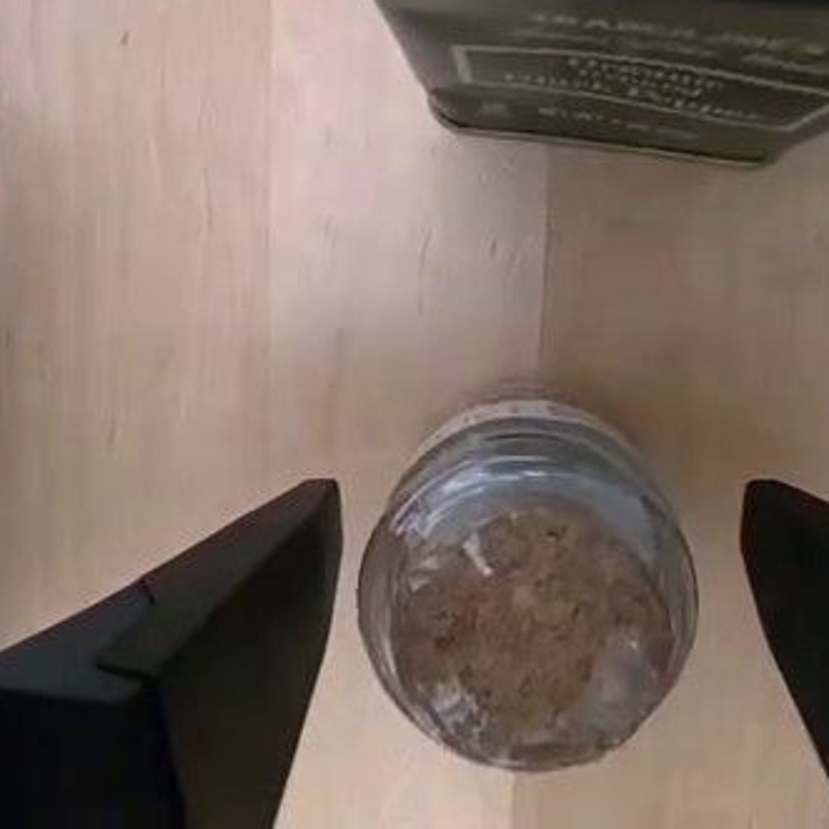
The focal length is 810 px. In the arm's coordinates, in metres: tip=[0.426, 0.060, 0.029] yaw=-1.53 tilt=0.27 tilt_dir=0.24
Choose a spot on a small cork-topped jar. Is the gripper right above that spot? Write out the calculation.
Small cork-topped jar: pixel (527, 582)
Where the gripper would land: (539, 527)
Error right in the image ≈ -0.002 m
Error up in the image ≈ 0.002 m
Image right, in the arm's axes = (cos(yaw), sin(yaw)) = (cos(-1.53), sin(-1.53)) = (0.041, -0.999)
Image up, in the arm's axes = (-sin(yaw), cos(yaw)) = (0.999, 0.041)
Move = error right · image right + error up · image up = -0.002 · (0.041, -0.999) + 0.002 · (0.999, 0.041) = (0.002, 0.002) m
Target = tip + move = (0.426, 0.060) + (0.002, 0.002) = (0.428, 0.062) m
Length of the move = √(0.002² + 0.002²) = 0.003 m
Lined up (within 0.02 m)? 0.003 < 0.02, so yes
